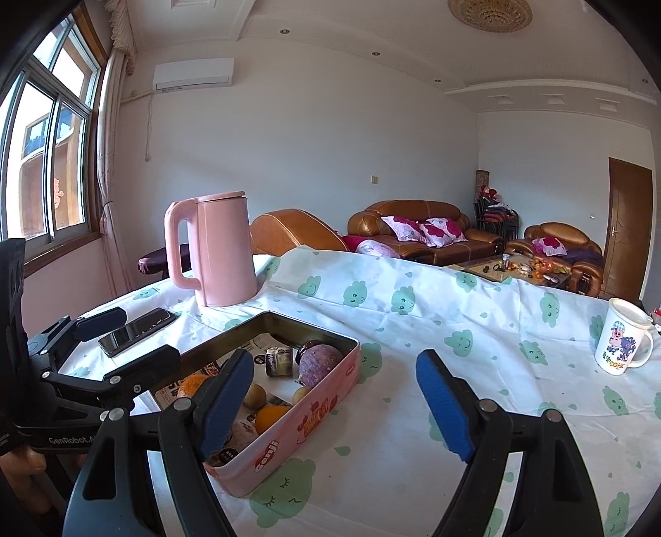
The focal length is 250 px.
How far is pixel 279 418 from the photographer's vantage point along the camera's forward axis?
0.600 feet

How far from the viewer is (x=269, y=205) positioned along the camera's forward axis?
7.828 feet

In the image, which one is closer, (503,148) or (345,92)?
(345,92)

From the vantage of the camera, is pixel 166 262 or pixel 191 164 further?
pixel 191 164

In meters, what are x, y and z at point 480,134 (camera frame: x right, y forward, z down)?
(2.754, 3.565, -2.837)

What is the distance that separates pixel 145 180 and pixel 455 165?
425.6 cm

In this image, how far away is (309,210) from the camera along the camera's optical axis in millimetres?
2603

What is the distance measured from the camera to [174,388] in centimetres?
22.6

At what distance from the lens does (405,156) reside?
3003mm

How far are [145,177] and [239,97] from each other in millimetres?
1186

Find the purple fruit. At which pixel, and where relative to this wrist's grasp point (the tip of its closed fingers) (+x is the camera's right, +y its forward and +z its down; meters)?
[320,360], offset (-0.014, 0.107, 0.036)

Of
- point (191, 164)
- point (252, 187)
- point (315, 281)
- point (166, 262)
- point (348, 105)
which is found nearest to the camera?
point (315, 281)

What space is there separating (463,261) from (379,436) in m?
2.782

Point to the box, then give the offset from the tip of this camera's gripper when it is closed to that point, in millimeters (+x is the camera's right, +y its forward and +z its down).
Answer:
(289, 428), offset (-36, 45, 77)

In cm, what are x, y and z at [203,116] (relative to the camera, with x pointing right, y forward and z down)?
(-123.1, 176.7, -158.5)

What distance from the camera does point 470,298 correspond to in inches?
15.46

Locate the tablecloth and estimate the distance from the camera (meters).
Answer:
(455, 331), 0.360 meters

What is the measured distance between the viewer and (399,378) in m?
0.271

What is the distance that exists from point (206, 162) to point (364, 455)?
249.8cm

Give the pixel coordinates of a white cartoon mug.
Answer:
(623, 337)

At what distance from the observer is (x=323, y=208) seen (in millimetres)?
2680
